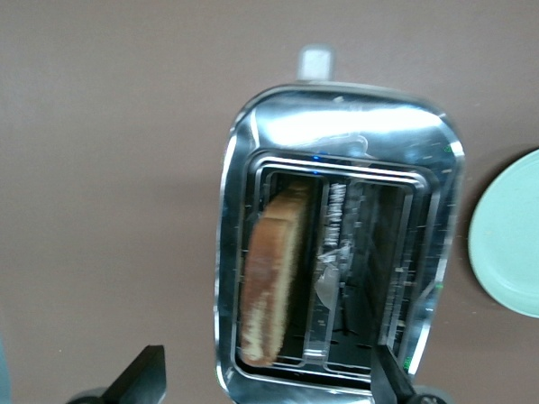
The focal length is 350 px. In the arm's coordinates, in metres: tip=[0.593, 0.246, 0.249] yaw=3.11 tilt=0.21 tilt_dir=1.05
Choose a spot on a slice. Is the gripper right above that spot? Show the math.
Slice: pixel (271, 268)
Going straight down, the gripper lands at: (279, 311)
Gap right in the picture ≈ -0.003 m
Gap up in the picture ≈ 0.029 m
Picture right, in the arm's axes = (cos(yaw), sin(yaw)) = (cos(3.11), sin(3.11)) = (-1.000, 0.032)
Picture up, in the arm's axes = (-sin(yaw), cos(yaw)) = (-0.032, -1.000)
Move = gap right × picture right + gap up × picture up = -0.003 × (-1.000, 0.032) + 0.029 × (-0.032, -1.000) = (0.002, -0.029) m
Goal = tip + move = (0.593, 0.246) + (0.002, -0.029) = (0.595, 0.217) m
Distance to move = √(0.002² + (-0.029)²) = 0.029 m
Lined up (within 0.02 m)? 0.029 ≥ 0.02, so no
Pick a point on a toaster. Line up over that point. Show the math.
Toaster: pixel (377, 155)
Going straight down, the gripper lands at: (279, 311)
Gap right in the picture ≈ 0.055 m
Gap up in the picture ≈ 0.084 m
Picture right, in the arm's axes = (cos(yaw), sin(yaw)) = (cos(3.11), sin(3.11)) = (-1.000, 0.032)
Picture up, in the arm's axes = (-sin(yaw), cos(yaw)) = (-0.032, -1.000)
Move = gap right × picture right + gap up × picture up = 0.055 × (-1.000, 0.032) + 0.084 × (-0.032, -1.000) = (-0.058, -0.082) m
Goal = tip + move = (0.593, 0.246) + (-0.058, -0.082) = (0.535, 0.164) m
Distance to move = √((-0.058)² + (-0.082)²) = 0.100 m
Lined up already (within 0.02 m)? 0.100 ≥ 0.02, so no
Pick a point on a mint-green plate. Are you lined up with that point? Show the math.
Mint-green plate: pixel (524, 225)
Going straight down, the gripper lands at: (279, 311)
Gap right in the picture ≈ 0.246 m
Gap up in the picture ≈ -0.011 m (measured parallel to the ground, though from here the point appears above the landing spot)
Picture right, in the arm's axes = (cos(yaw), sin(yaw)) = (cos(3.11), sin(3.11)) = (-1.000, 0.032)
Picture up, in the arm's axes = (-sin(yaw), cos(yaw)) = (-0.032, -1.000)
Move = gap right × picture right + gap up × picture up = 0.246 × (-1.000, 0.032) + (-0.011) × (-0.032, -1.000) = (-0.246, 0.019) m
Goal = tip + move = (0.593, 0.246) + (-0.246, 0.019) = (0.347, 0.265) m
Distance to move = √((-0.246)² + 0.019²) = 0.247 m
Lined up (within 0.02 m)? 0.247 ≥ 0.02, so no
